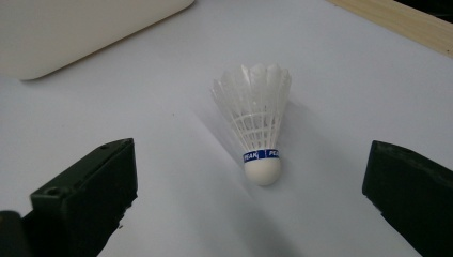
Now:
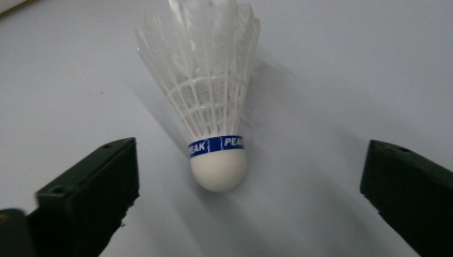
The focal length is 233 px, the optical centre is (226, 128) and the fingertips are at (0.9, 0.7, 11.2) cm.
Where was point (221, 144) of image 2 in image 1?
[265, 154]
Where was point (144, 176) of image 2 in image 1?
[204, 175]
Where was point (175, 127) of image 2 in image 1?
[228, 143]
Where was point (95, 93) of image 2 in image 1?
[168, 115]
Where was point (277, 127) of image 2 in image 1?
[299, 146]
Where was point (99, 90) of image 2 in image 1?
[171, 113]
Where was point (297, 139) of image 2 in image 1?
[314, 155]
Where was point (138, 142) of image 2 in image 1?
[201, 151]
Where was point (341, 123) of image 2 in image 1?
[346, 144]
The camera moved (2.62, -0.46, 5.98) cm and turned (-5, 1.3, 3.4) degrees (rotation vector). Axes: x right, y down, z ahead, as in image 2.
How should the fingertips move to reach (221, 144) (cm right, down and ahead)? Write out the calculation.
Match in image 1: (265, 154)
Lens distortion: small
With the camera's turn undone = (265, 154) rotated by (5, -1.3, -3.4) degrees = (260, 131)
Shift in x = 260 - 221 = 39 px
Pixels from centre = 260 - 226 = 34 px
Depth = (focal length * move right - pixels from centre * move ahead) / shift = (233 * 2.62 - 34 * 5.98) / 39 = (610.46 - 203.32) / 39 = 407.14 / 39 = 10.4 cm
Right of the camera = (x - centre x) * depth / focal length = (221 - 226) * 10.4 / 233 = -0.2 cm
Down from the camera = (y - centre y) * depth / focal length = (144 - 128) * 10.4 / 233 = 0.7 cm
Offset = (right, down, depth) - fingertips = (-0.2, 0.7, 10.4) - (0.9, 0.7, 11.2) = (-1.1, 0.0, -0.8) cm
Would the fingertips close on that exact spot? yes
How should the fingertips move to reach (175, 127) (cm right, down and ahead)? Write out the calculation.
Match in image 1: (228, 143)
Lens distortion: small
With the camera's turn undone = (228, 143) rotated by (5, -1.3, -3.4) degrees = (223, 123)
Shift in x = 223 - 175 = 48 px
Pixels from centre = 223 - 226 = -3 px
Depth = (focal length * move right - pixels from centre * move ahead) / shift = (233 * 2.62 - (-3) * 5.98) / 48 = (610.46 - (-17.94)) / 48 = 628.4 / 48 = 13.1 cm
Right of the camera = (x - centre x) * depth / focal length = (175 - 226) * 13.1 / 233 = -2.9 cm
Down from the camera = (y - centre y) * depth / focal length = (127 - 128) * 13.1 / 233 = -0.1 cm
Offset = (right, down, depth) - fingertips = (-2.9, -0.1, 13.1) - (0.9, 0.7, 11.2) = (-3.8, -0.8, 1.9) cm
Would the fingertips close on that exact spot? no
